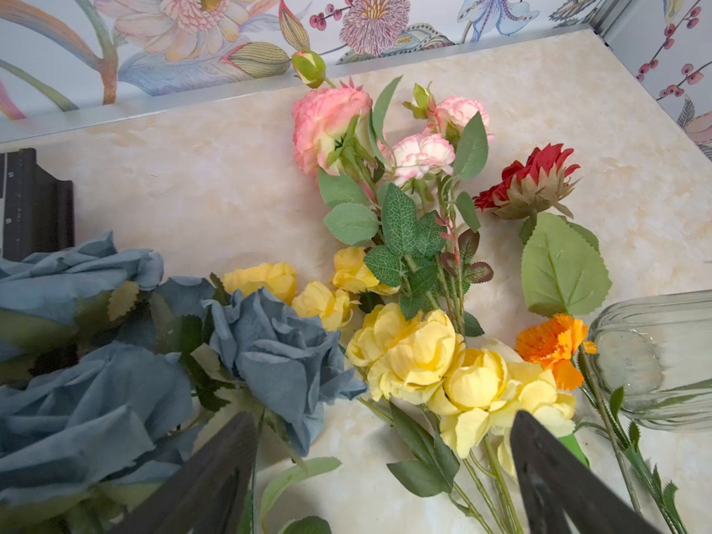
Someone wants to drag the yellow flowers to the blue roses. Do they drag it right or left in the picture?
left
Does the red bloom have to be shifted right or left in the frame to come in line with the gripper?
left
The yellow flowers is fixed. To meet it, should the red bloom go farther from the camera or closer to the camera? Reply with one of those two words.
closer
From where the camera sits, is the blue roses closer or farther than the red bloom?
closer
